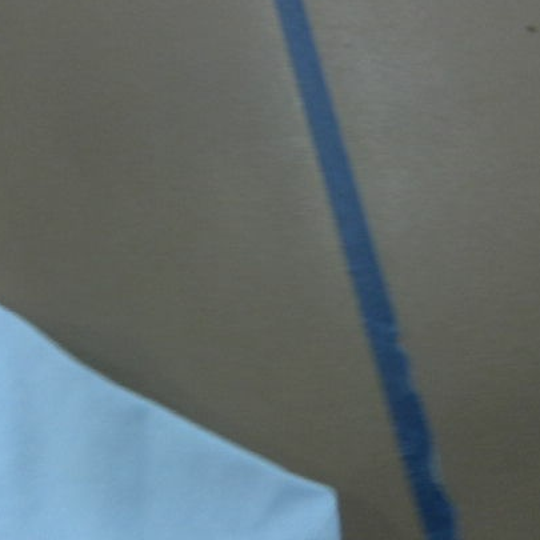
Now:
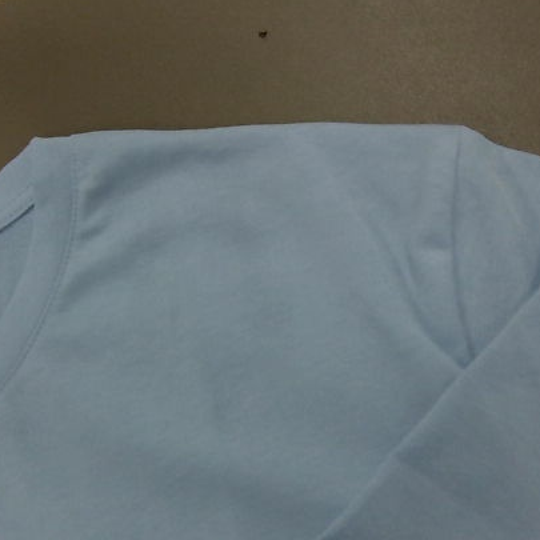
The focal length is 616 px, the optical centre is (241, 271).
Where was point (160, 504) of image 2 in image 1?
out of view
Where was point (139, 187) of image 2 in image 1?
out of view
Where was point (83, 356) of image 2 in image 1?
out of view
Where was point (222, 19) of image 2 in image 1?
out of view
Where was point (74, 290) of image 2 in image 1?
out of view
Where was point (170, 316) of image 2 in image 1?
out of view
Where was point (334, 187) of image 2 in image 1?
out of view
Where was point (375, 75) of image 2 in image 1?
out of view
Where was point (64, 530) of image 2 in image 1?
out of view
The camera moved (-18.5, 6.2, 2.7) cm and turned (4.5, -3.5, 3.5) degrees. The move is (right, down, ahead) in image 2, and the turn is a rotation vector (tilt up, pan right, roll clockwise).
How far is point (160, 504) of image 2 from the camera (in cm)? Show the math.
Match in image 1: out of view, so can't triangulate
Depth ≈ 19.5 cm
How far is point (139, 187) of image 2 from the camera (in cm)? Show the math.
Match in image 1: out of view, so can't triangulate
Depth ≈ 23.5 cm
